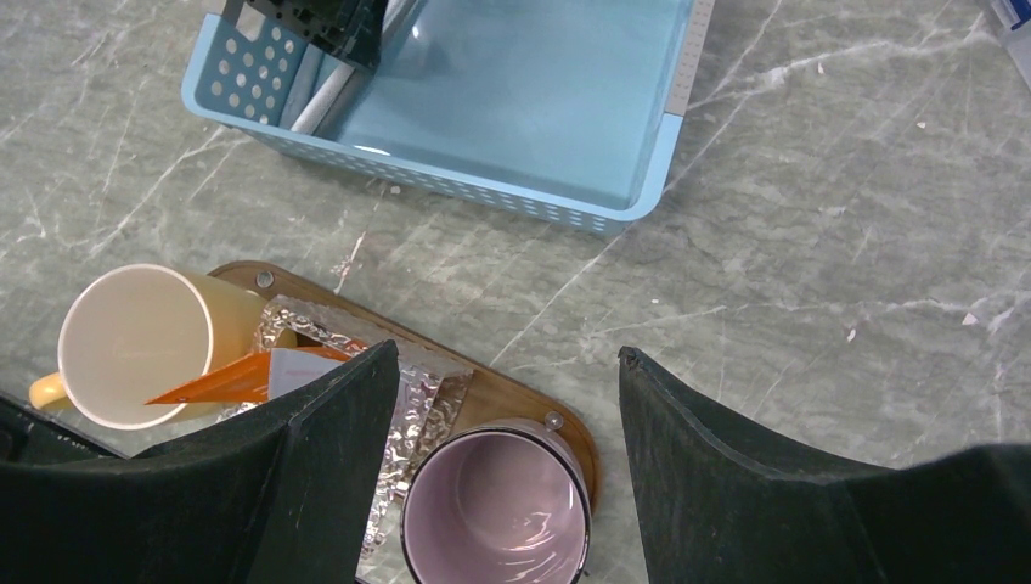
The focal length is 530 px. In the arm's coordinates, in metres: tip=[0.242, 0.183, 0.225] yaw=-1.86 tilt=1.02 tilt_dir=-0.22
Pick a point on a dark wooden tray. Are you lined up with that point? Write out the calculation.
Dark wooden tray: at (523, 396)
Spot straight below the gripper: (556, 363)
Error right in the image ≈ -0.019 m
Error up in the image ≈ -0.021 m
Image right, in the arm's axes = (cos(yaw), sin(yaw)) = (cos(-1.86), sin(-1.86)) = (-0.285, -0.958)
Image up, in the arm's axes = (-sin(yaw), cos(yaw)) = (0.958, -0.285)
Move = error right × image right + error up × image up = -0.019 × (-0.285, -0.958) + (-0.021) × (0.958, -0.285) = (-0.015, 0.024) m
Target = tip + move = (0.242, 0.183) + (-0.015, 0.024) = (0.227, 0.207) m
Length of the move = √((-0.015)² + 0.024²) = 0.028 m
Lined up (within 0.02 m)? 0.028 ≥ 0.02, so no
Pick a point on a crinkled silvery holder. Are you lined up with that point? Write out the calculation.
Crinkled silvery holder: at (413, 402)
Spot straight below the gripper: (556, 363)
Error right in the image ≈ -0.062 m
Error up in the image ≈ -0.019 m
Image right, in the arm's axes = (cos(yaw), sin(yaw)) = (cos(-1.86), sin(-1.86)) = (-0.285, -0.958)
Image up, in the arm's axes = (-sin(yaw), cos(yaw)) = (0.958, -0.285)
Move = error right × image right + error up × image up = -0.062 × (-0.285, -0.958) + (-0.019) × (0.958, -0.285) = (-0.001, 0.065) m
Target = tip + move = (0.242, 0.183) + (-0.001, 0.065) = (0.241, 0.248) m
Length of the move = √((-0.001)² + 0.065²) = 0.065 m
Lined up (within 0.02 m)? 0.065 ≥ 0.02, so no
